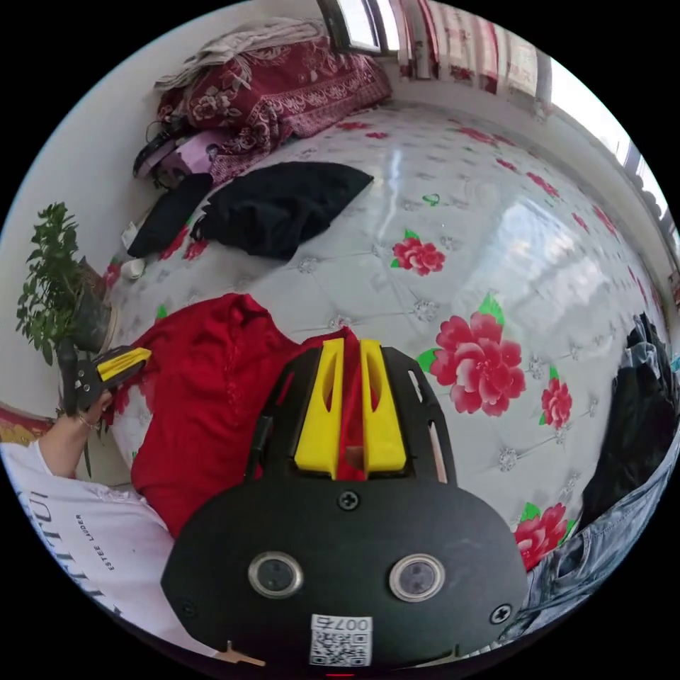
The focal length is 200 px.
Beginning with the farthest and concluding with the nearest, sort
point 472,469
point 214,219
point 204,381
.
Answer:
1. point 214,219
2. point 204,381
3. point 472,469

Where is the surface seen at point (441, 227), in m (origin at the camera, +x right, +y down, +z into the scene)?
(0.182, -0.212, 0.292)

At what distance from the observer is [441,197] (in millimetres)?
315

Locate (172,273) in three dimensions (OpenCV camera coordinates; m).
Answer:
(-0.411, -0.179, 0.361)

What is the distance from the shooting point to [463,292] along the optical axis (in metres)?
0.253

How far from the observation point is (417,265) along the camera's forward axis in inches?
10.83

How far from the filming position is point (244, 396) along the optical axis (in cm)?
24.4

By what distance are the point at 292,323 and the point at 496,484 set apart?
1.190 ft

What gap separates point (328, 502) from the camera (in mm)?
43

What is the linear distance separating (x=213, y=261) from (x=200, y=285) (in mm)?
58

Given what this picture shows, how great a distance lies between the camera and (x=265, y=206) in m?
0.232

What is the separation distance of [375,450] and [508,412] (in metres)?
0.257

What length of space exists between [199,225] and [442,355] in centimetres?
56.4

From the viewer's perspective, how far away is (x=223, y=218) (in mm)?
303

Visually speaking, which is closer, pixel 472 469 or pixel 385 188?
pixel 472 469

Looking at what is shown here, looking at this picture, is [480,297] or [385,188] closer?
[480,297]

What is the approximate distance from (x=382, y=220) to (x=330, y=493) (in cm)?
38.3

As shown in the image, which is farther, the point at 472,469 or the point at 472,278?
the point at 472,278

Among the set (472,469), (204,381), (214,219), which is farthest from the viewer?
(214,219)

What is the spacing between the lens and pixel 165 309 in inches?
12.97

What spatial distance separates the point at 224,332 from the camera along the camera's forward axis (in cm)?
25.4

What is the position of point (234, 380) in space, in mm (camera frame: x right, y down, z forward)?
(-146, 47, 248)

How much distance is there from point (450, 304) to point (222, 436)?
368 mm
